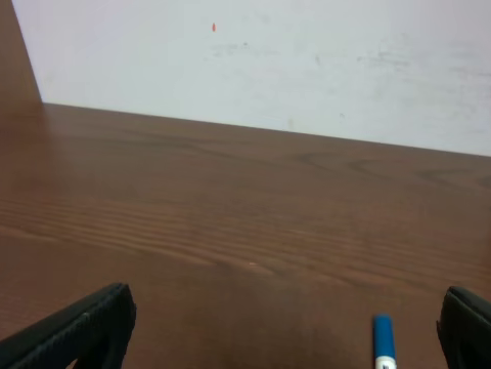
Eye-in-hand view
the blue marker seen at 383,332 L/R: Right
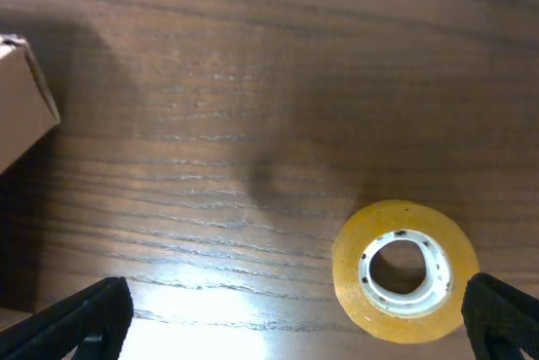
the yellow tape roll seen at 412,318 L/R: Right
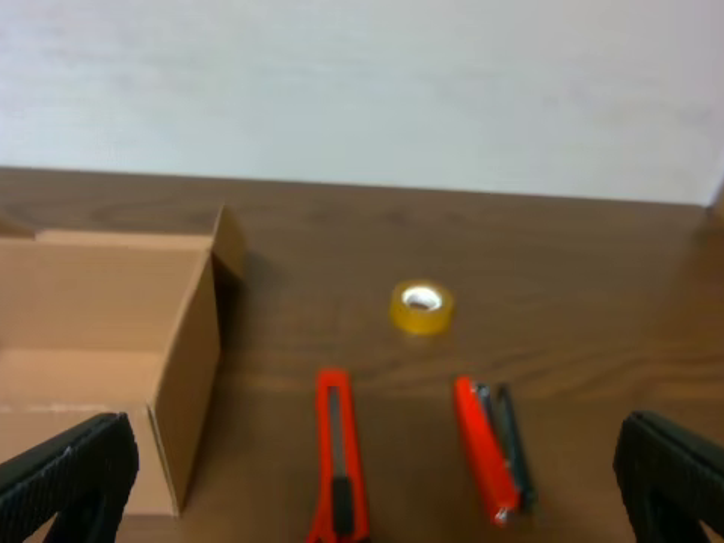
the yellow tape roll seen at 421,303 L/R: Right
